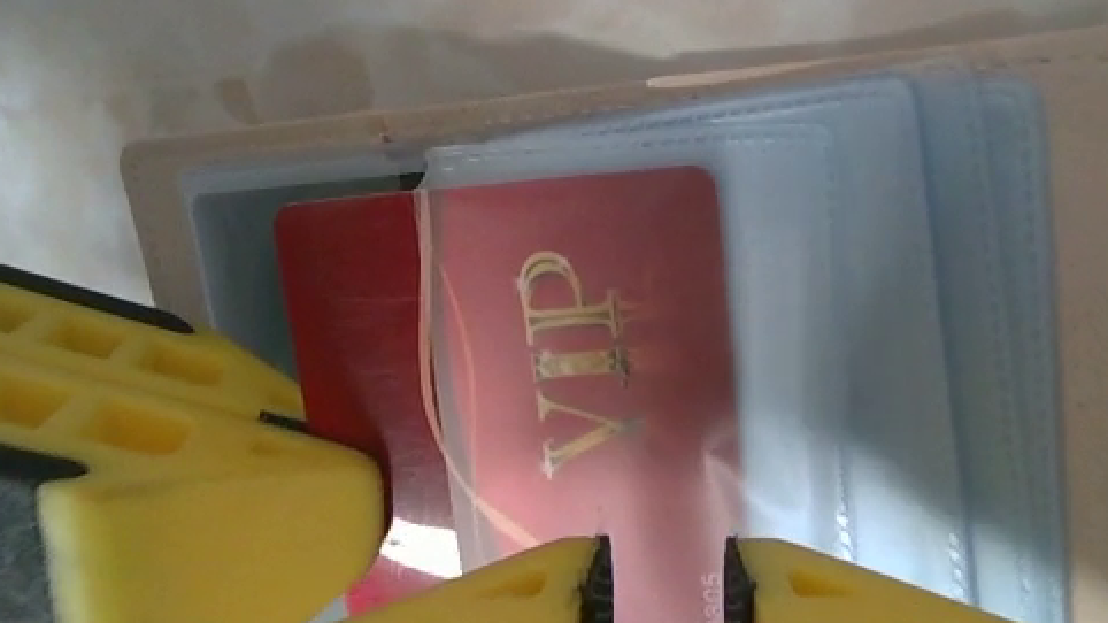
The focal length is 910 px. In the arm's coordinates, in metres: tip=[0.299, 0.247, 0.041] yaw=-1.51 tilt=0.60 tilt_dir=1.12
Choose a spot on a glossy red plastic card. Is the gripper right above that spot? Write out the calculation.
Glossy red plastic card: pixel (585, 368)
Spot straight below the gripper: (758, 500)
Offset right in the image ≈ -0.021 m
Offset up in the image ≈ 0.015 m
Image right, in the arm's axes = (cos(yaw), sin(yaw)) = (cos(-1.51), sin(-1.51)) = (0.061, -0.998)
Image up, in the arm's axes = (-sin(yaw), cos(yaw)) = (0.998, 0.061)
Move = offset right × image right + offset up × image up = -0.021 × (0.061, -0.998) + 0.015 × (0.998, 0.061) = (0.014, 0.022) m
Goal = tip + move = (0.299, 0.247) + (0.014, 0.022) = (0.313, 0.269) m
Distance to move = √(0.014² + 0.022²) = 0.026 m
Lined up (within 0.02 m)? 0.026 ≥ 0.02, so no
